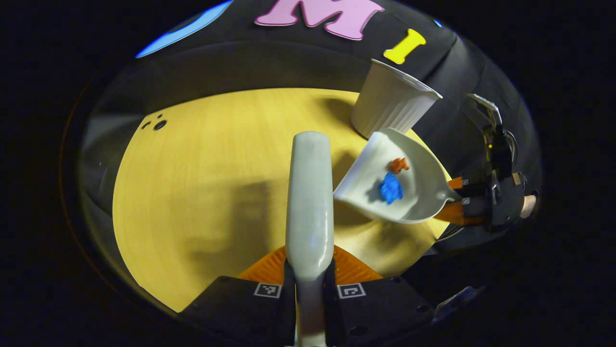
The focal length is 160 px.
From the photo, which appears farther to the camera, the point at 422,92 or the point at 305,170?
the point at 422,92

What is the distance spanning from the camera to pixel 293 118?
334 millimetres

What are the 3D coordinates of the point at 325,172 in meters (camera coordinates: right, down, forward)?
(0.015, -0.004, 0.134)

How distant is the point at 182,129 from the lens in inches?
9.81

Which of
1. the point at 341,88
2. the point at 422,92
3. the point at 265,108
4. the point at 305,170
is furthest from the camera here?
the point at 341,88

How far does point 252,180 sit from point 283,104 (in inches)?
9.80

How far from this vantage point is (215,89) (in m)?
0.34

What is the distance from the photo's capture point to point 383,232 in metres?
0.25

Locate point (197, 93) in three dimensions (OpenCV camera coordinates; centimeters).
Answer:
(-34.6, -29.5, 32.0)

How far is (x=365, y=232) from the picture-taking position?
0.793 ft

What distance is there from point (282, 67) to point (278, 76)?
0.04 meters

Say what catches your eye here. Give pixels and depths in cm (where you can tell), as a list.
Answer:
- dustpan (414, 193)
- desktop (202, 193): 21.3 cm
- small grey broom (309, 193): 12.3 cm
- white ribbed bin (391, 103): 26.3 cm

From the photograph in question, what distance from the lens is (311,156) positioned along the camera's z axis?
0.14 m

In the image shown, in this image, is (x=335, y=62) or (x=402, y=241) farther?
(x=335, y=62)

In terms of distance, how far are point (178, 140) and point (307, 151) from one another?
301 millimetres

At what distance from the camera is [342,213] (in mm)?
251

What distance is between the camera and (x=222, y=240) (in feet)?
0.61

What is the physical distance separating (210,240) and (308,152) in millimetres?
206
